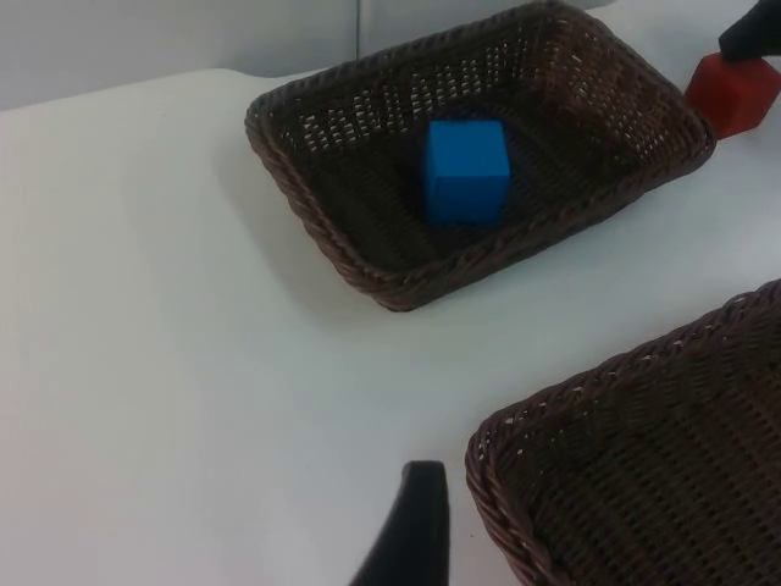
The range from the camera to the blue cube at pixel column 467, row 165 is 19.4 in.
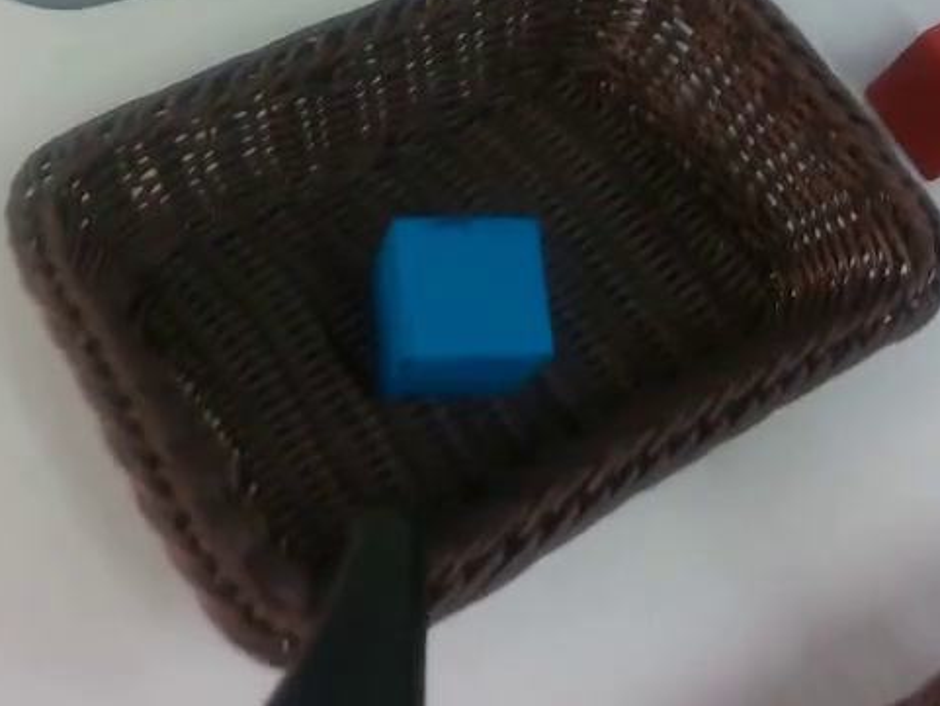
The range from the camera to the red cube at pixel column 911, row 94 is 20.0 in.
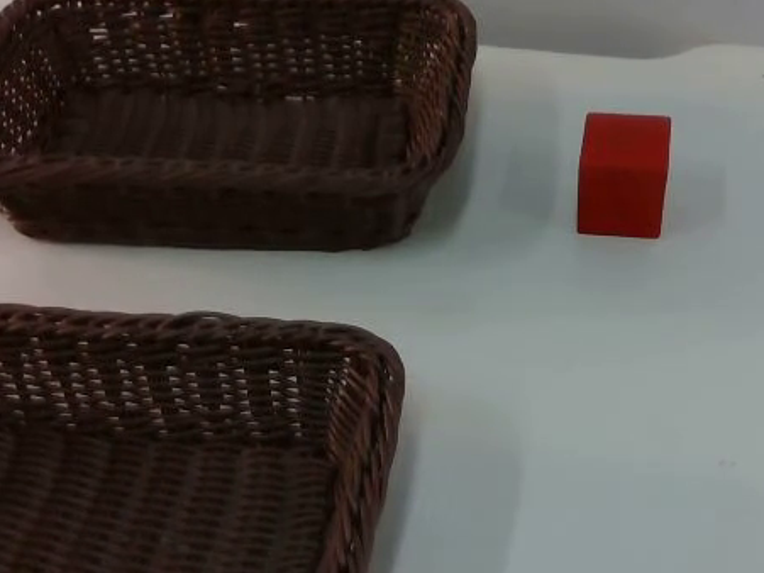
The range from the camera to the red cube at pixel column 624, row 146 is 22.5 in.
